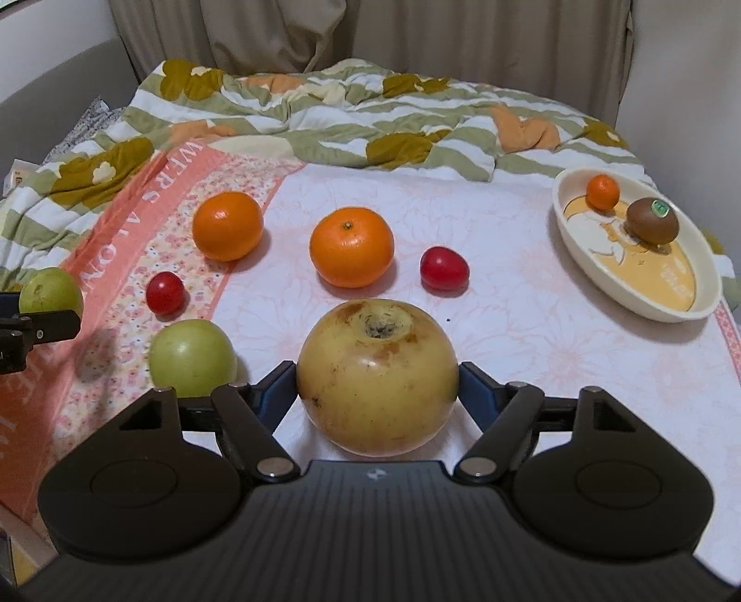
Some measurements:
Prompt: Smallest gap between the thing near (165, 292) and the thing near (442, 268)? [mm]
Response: roughly 172 millimeters

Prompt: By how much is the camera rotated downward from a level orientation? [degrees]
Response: roughly 53 degrees

